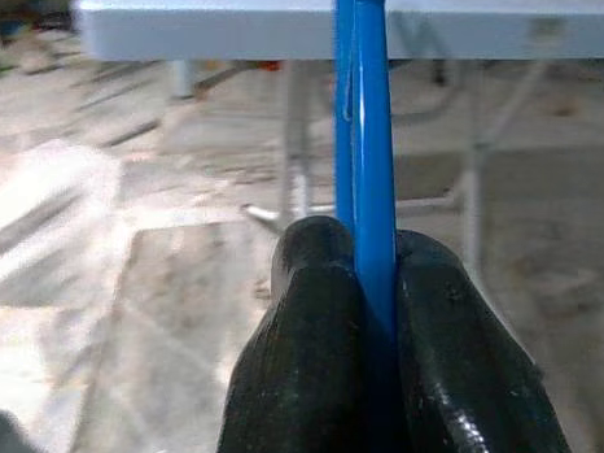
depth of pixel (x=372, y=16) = 97 mm
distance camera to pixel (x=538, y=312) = 1097 mm
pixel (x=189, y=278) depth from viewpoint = 1198 mm
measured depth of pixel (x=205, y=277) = 1201 mm
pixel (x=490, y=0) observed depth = 450 mm
